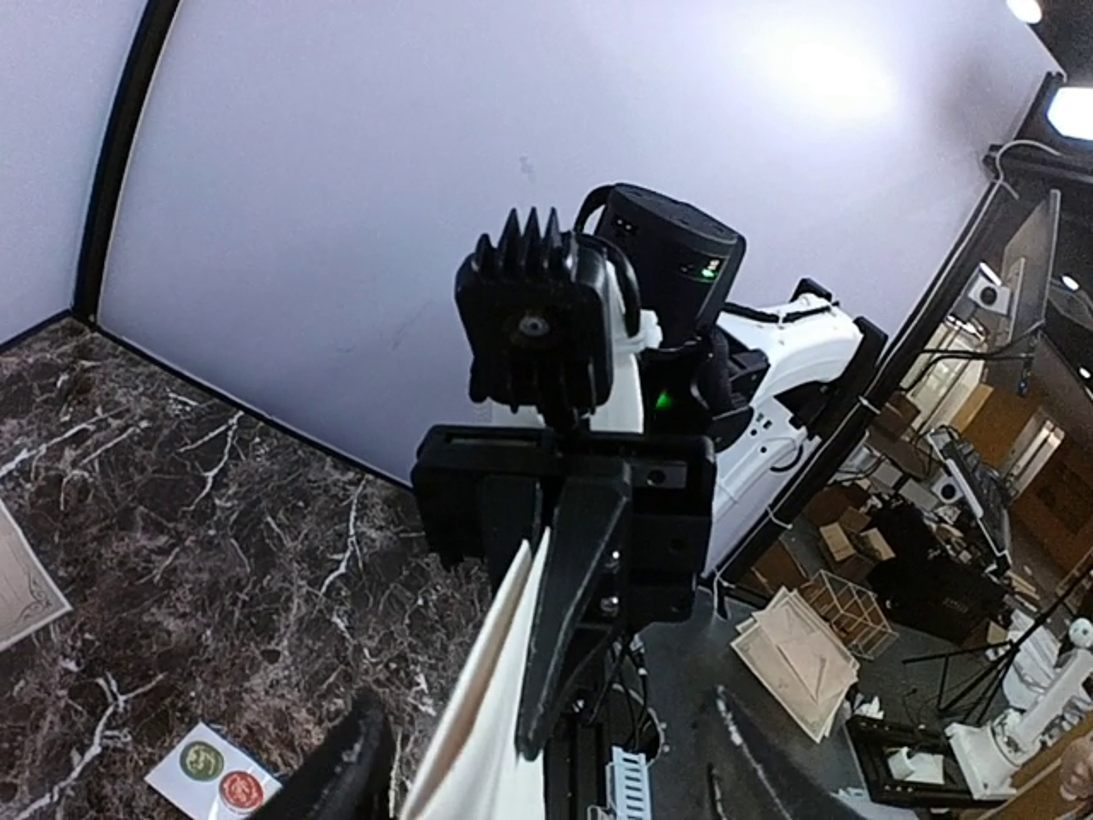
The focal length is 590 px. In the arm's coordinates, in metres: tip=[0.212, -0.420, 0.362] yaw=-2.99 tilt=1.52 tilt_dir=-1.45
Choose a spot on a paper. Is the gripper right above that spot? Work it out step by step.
Paper: pixel (207, 776)
Spot straight below the gripper: (498, 769)
Offset right in the image: about -0.081 m
Offset up in the image: about 0.101 m
Image right, in the arm's axes = (cos(yaw), sin(yaw)) = (cos(-2.99), sin(-2.99)) = (-0.989, -0.151)
Image up, in the arm's axes = (-sin(yaw), cos(yaw)) = (0.151, -0.989)
Move = offset right * image right + offset up * image up = -0.081 * (-0.989, -0.151) + 0.101 * (0.151, -0.989) = (0.095, -0.088) m
Target = tip + move = (0.212, -0.420) + (0.095, -0.088) = (0.307, -0.508) m
Distance to move = sqrt(0.095^2 + (-0.088)^2) = 0.129 m
Lined up (within 0.02 m)? 0.129 >= 0.02, so no
